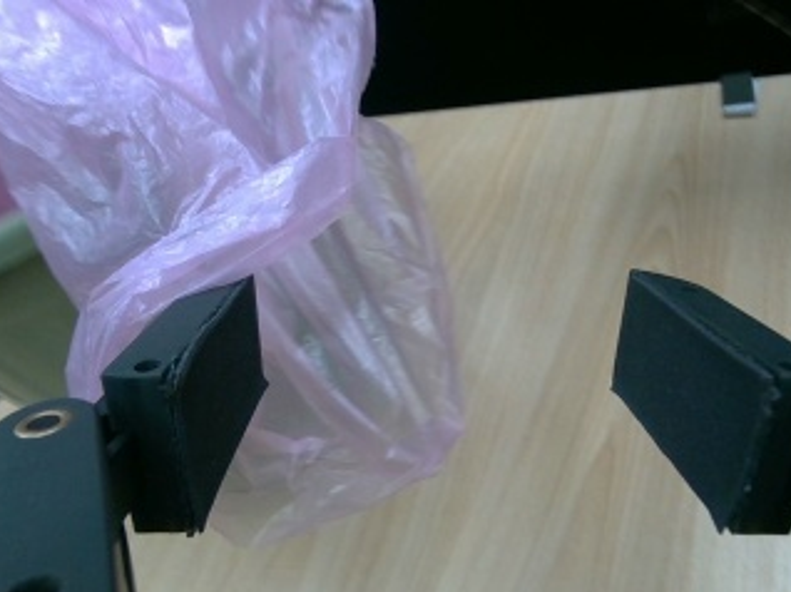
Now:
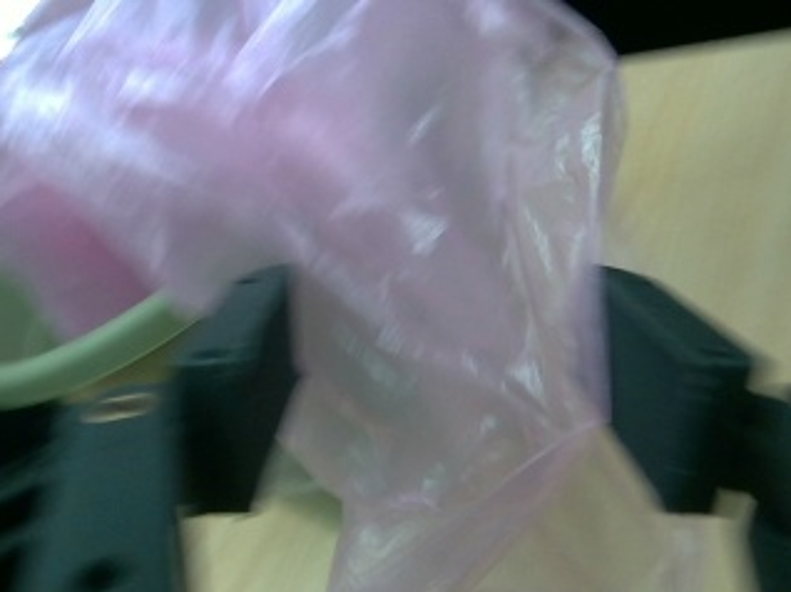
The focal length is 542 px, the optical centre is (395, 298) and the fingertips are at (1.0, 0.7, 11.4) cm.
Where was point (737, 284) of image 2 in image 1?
[559, 276]
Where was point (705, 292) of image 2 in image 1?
[535, 282]
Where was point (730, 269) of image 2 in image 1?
[554, 265]
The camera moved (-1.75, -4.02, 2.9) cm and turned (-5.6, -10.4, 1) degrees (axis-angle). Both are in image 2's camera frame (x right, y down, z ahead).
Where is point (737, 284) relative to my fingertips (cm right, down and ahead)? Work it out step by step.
In image 1: (559, 276)
Lens distortion: small
With the camera's turn undone = (559, 276) rotated by (5.6, 10.4, -1) degrees = (675, 215)
Shift in y = 215 - 284 = -69 px
Pixels from centre = 215 - 298 = -83 px
Depth = (focal length * move down - pixels from centre * move ahead) / shift = (542 * (-4.02) - (-83) * 2.9) / (-69) = (-2178.84 - (-240.7)) / (-69) = -1938.14 / (-69) = 28.1 cm
Right of the camera ≈ 17.9 cm
Down from the camera ≈ -0.7 cm
Offset = (right, down, depth) - fingertips = (17.9, -0.7, 28.1) - (1.0, 0.7, 11.4) = (16.9, -1.4, 16.7) cm
Would closing now pinch that exact spot? no
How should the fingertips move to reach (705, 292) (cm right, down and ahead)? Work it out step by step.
In image 1: (535, 282)
Lens distortion: small
With the camera's turn undone = (535, 282) rotated by (5.6, 10.4, -1) degrees = (647, 222)
Shift in y = 222 - 292 = -70 px
Pixels from centre = 222 - 298 = -76 px
Depth = (focal length * move down - pixels from centre * move ahead) / shift = (542 * (-4.02) - (-76) * 2.9) / (-70) = (-2178.84 - (-220.4)) / (-70) = -1958.44 / (-70) = 28.0 cm
Right of the camera = (x - centre x) * depth / focal length = (705 - 395) * 28.0 / 542 = 16.0 cm
Down from the camera = (y - centre y) * depth / focal length = (292 - 298) * 28.0 / 542 = -0.3 cm
Offset = (right, down, depth) - fingertips = (16.0, -0.3, 28.0) - (1.0, 0.7, 11.4) = (15.0, -1.0, 16.6) cm
Would closing now pinch that exact spot? no
